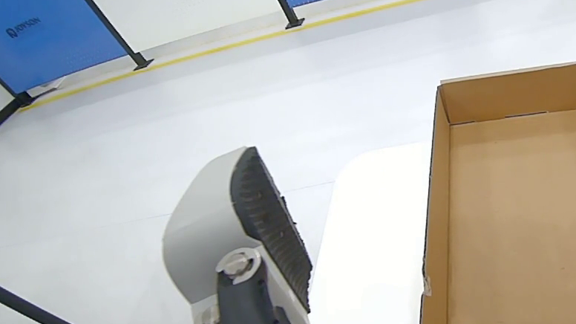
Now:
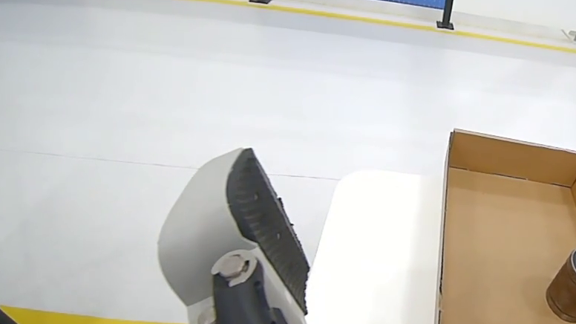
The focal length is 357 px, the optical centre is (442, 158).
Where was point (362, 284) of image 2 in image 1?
[366, 275]
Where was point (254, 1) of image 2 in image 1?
[290, 26]
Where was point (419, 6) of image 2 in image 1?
out of view
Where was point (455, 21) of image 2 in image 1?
out of view
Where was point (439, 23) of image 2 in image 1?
out of view
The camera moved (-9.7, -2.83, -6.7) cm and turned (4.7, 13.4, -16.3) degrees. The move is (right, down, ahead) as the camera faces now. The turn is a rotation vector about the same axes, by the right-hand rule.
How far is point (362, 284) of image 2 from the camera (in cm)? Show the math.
In image 1: (366, 275)
Lens distortion: small
With the camera's turn undone = (366, 275) rotated by (-4.7, -13.4, 16.3) degrees = (230, 279)
Parallax in x = 230 − 362 = -132 px
Pixels from centre = 230 − 442 = -212 px
Depth = (focal length × move right − pixels from centre × move ahead) ÷ parallax = (357 × (-9.7) − (-212) × (-6.7)) ÷ (-132) = (-3462.9 − 1420.4) ÷ (-132) = -4883.3 ÷ (-132) = 37.0 cm
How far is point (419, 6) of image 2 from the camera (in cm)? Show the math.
In image 1: out of view, so can't triangulate
Depth ≈ 265.9 cm
